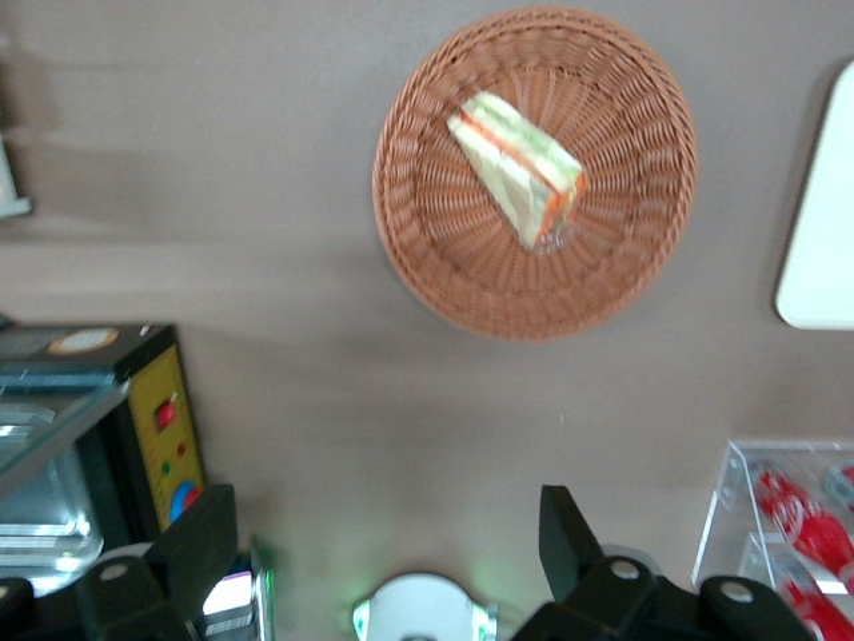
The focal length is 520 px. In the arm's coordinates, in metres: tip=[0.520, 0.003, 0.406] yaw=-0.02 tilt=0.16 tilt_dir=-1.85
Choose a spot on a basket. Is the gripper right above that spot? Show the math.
Basket: pixel (442, 254)
Spot straight below the gripper: (431, 260)
Gap right in the image: about 0.011 m
Gap up in the image: about 0.005 m
Image right, in the arm's axes = (cos(yaw), sin(yaw)) = (cos(-0.02), sin(-0.02)) = (1.000, -0.020)
Image up, in the arm's axes = (-sin(yaw), cos(yaw)) = (0.020, 1.000)
Move = gap right * image right + gap up * image up = 0.011 * (1.000, -0.020) + 0.005 * (0.020, 1.000) = (0.011, 0.005) m
New position = tip + move = (0.520, 0.003) + (0.011, 0.005) = (0.531, 0.008) m
Length of the move = sqrt(0.011^2 + 0.005^2) = 0.012 m
Lined up (within 0.02 m)? 0.012 < 0.02, so yes
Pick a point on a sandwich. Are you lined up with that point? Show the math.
Sandwich: pixel (517, 167)
Spot straight below the gripper: (431, 260)
Gap right in the image: about 0.072 m
Gap up in the image: about 0.092 m
Image right, in the arm's axes = (cos(yaw), sin(yaw)) = (cos(-0.02), sin(-0.02)) = (1.000, -0.020)
Image up, in the arm's axes = (-sin(yaw), cos(yaw)) = (0.020, 1.000)
Move = gap right * image right + gap up * image up = 0.072 * (1.000, -0.020) + 0.092 * (0.020, 1.000) = (0.074, 0.091) m
New position = tip + move = (0.520, 0.003) + (0.074, 0.091) = (0.594, 0.094) m
Length of the move = sqrt(0.074^2 + 0.091^2) = 0.117 m
Lined up (within 0.02 m)? 0.117 >= 0.02, so no
